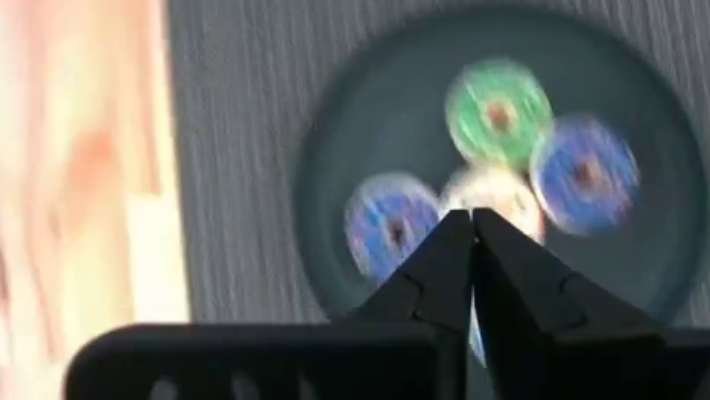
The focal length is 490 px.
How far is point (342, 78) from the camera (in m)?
0.266
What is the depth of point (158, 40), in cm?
27.9
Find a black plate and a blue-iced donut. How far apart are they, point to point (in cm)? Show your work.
Black plate: at (376, 134), depth ≈ 25.0 cm
Blue-iced donut: at (583, 165), depth ≈ 24.0 cm
Difference across the image ≈ 10.3 cm
Depth difference = 25.0 - 24.0 = 1.0 cm
Distance = √(difference across the image² + depth difference²) = √(10.3² + 1.0²) = 10.3 cm
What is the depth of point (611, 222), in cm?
23.8
